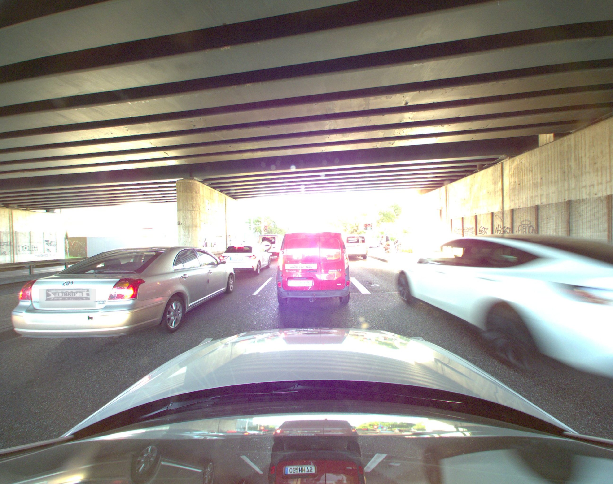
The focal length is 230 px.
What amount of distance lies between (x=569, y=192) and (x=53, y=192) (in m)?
27.6

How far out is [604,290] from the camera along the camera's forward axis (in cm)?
202

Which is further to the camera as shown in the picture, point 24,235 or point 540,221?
point 24,235

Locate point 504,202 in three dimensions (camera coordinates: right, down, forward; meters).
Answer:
(8.60, -1.67, 10.20)

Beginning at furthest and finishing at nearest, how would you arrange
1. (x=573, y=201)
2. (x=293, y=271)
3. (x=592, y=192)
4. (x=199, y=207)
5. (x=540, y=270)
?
(x=199, y=207), (x=573, y=201), (x=592, y=192), (x=293, y=271), (x=540, y=270)

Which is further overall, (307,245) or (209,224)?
(209,224)

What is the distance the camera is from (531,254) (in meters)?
2.69

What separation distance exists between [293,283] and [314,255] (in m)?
0.77

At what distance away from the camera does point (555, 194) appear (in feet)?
26.3

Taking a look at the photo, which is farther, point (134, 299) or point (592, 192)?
point (592, 192)

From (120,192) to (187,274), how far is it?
16913 mm

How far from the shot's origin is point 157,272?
367cm

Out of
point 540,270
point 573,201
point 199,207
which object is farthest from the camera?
point 199,207

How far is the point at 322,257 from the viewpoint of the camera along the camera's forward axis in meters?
5.19

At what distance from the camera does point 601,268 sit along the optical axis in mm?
2132

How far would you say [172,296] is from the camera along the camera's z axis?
12.6ft

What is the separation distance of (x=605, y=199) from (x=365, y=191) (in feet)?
41.7

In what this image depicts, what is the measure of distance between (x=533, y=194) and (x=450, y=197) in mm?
5340

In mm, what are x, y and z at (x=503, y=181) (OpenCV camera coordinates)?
(8571, -2593, 10201)

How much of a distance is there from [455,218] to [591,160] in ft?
22.5

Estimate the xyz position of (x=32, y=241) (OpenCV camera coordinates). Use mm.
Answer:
(-25748, 116, 21212)

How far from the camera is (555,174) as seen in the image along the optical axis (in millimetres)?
7984

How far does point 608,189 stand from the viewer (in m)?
6.54
